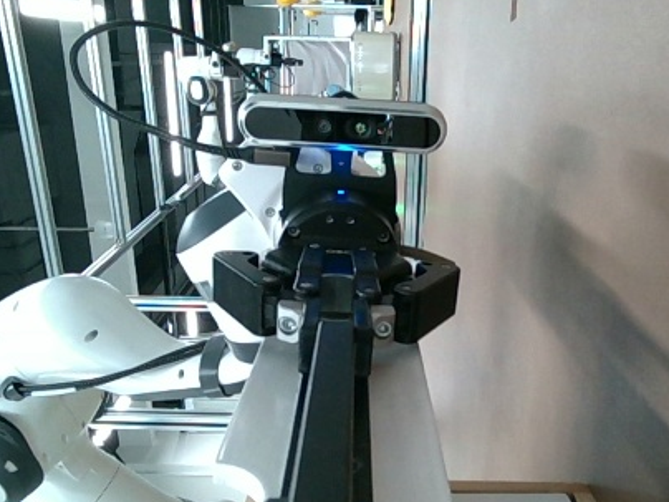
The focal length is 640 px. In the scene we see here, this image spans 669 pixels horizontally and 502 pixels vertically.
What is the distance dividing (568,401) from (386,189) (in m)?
0.202

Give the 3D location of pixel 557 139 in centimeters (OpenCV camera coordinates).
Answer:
(16.2, -8.0, 46.4)

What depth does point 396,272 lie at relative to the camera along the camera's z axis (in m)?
0.296

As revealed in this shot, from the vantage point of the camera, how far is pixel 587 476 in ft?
1.226

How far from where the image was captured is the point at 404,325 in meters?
0.275

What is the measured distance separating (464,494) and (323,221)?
0.181m

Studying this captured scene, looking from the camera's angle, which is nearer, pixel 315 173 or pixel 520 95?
pixel 315 173

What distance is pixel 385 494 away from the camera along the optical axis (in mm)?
184

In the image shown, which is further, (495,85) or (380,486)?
(495,85)

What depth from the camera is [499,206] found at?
0.658 meters

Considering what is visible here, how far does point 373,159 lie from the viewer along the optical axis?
1.103 ft

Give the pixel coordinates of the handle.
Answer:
[330, 419]

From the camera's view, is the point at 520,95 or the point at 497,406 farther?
the point at 497,406

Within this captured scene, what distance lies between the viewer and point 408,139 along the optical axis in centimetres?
32.5

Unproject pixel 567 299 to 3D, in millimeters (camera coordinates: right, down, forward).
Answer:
(159, 33, 428)

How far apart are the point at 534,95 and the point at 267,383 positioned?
38.0 centimetres

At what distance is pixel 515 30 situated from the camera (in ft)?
1.987

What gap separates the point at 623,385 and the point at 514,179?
300 millimetres
